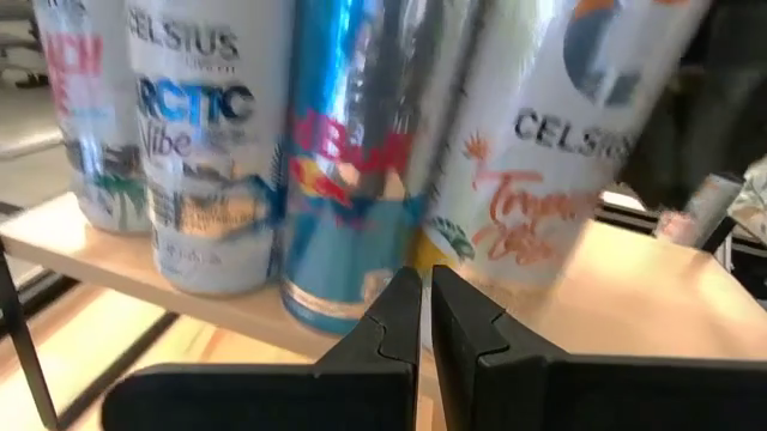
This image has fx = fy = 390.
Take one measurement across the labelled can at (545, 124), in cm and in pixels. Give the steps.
True size: about 5.4 cm
Edges: (466, 82), (621, 165)
Size in the image = sqrt((621 - 466)^2 + (165 - 82)^2) = 176 px
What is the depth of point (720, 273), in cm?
27.6
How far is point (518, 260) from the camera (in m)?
0.13
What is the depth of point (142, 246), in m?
0.18
